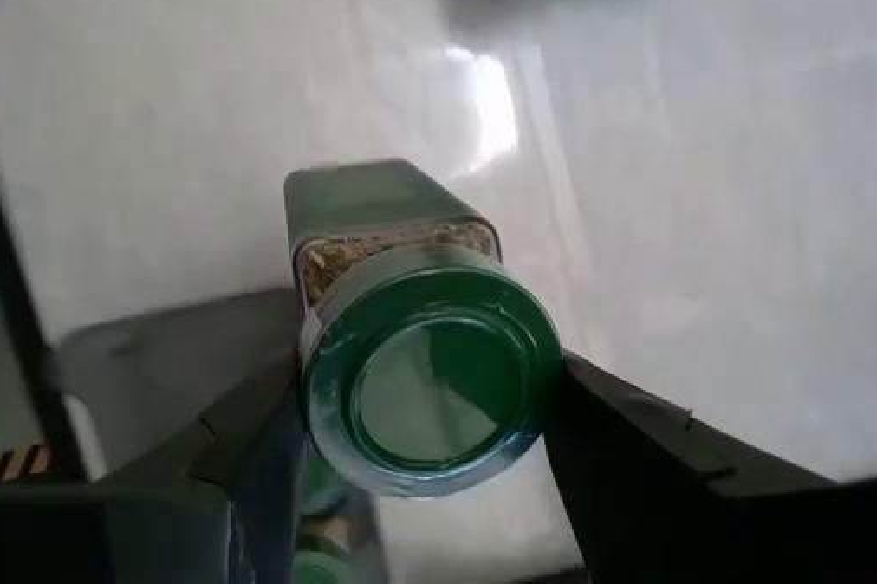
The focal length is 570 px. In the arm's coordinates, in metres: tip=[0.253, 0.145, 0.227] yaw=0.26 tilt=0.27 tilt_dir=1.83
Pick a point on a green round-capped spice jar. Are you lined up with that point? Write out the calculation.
Green round-capped spice jar: pixel (401, 290)
Where the gripper would land: (426, 371)
Gap right in the picture ≈ -0.006 m
Gap up in the picture ≈ 0.017 m
Picture right, in the arm's axes = (cos(yaw), sin(yaw)) = (cos(0.26), sin(0.26)) = (0.966, 0.257)
Picture up, in the arm's axes = (-sin(yaw), cos(yaw)) = (-0.257, 0.966)
Move = gap right × picture right + gap up × picture up = -0.006 × (0.966, 0.257) + 0.017 × (-0.257, 0.966) = (-0.010, 0.015) m
New position = tip + move = (0.253, 0.145) + (-0.010, 0.015) = (0.243, 0.160) m
Length of the move = √((-0.010)² + 0.015²) = 0.018 m
Lined up (within 0.02 m)? 0.018 < 0.02, so yes
